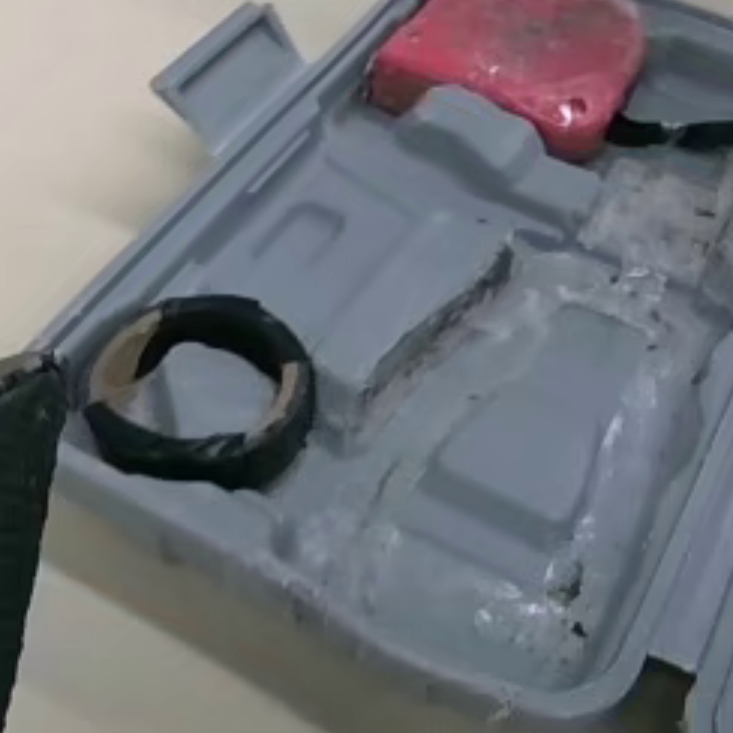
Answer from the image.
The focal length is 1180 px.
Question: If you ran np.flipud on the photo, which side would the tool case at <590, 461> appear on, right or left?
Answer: right

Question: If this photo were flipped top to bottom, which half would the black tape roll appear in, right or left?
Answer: left

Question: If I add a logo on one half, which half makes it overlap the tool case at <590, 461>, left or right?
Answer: right

